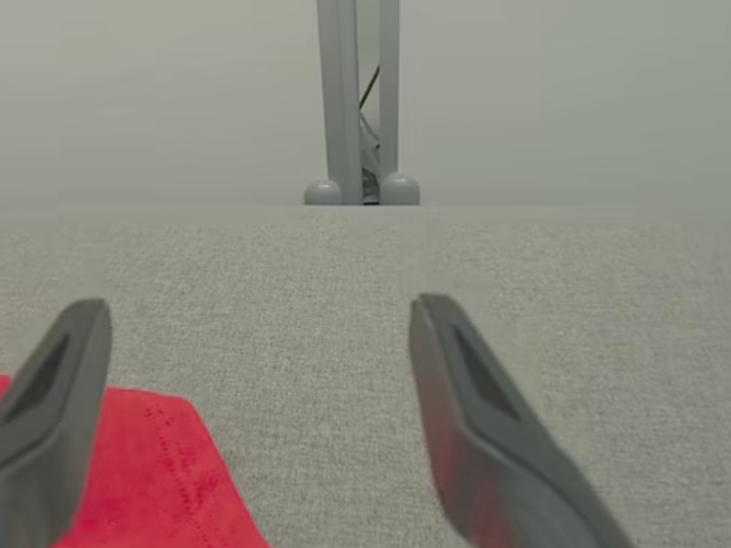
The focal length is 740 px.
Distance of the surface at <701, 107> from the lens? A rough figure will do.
~71 centimeters

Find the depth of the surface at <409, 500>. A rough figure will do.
~26 centimeters

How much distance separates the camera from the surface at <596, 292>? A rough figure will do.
~37 centimeters

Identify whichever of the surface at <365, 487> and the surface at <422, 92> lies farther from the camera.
the surface at <422, 92>

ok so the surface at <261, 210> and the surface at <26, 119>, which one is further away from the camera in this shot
the surface at <26, 119>

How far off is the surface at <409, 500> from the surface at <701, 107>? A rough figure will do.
~57 centimeters

